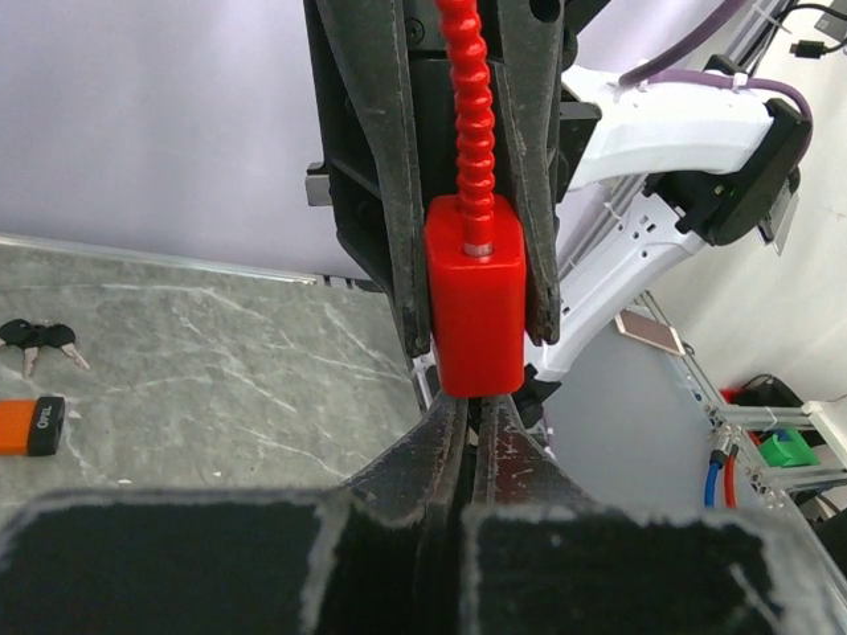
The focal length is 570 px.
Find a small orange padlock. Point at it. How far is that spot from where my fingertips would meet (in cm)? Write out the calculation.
Where the fingertips would meet: at (481, 388), depth ≈ 14.9 cm
Small orange padlock: at (21, 433), depth ≈ 41.9 cm
Ahead = object depth - fingertip depth = 41.9 - 14.9 = 27.0 cm
Right of the fingertips ≈ -35.3 cm
Down from the fingertips ≈ 6.6 cm
Distance = sqrt(ahead^2 + right^2 + down^2) = sqrt(27.0^2 + (-35.3)^2 + 6.6^2) = 44.9 cm
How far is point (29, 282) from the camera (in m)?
0.53
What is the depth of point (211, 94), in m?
0.56
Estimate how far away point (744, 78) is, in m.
0.40
